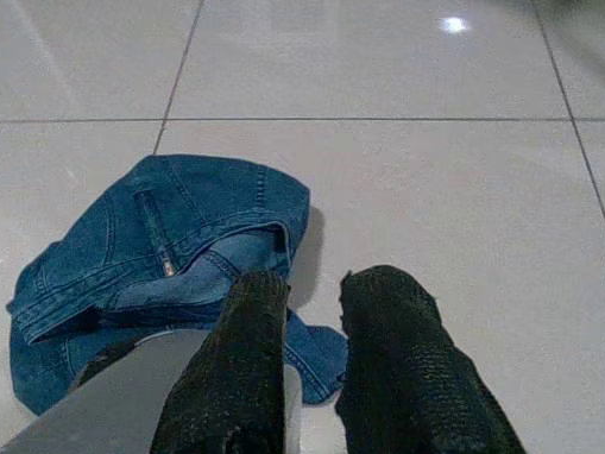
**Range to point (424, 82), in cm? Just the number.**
76.7

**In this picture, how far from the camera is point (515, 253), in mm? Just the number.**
605

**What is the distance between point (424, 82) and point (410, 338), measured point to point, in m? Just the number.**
0.757

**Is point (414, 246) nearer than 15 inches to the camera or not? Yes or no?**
no

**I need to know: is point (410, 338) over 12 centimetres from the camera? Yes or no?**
no

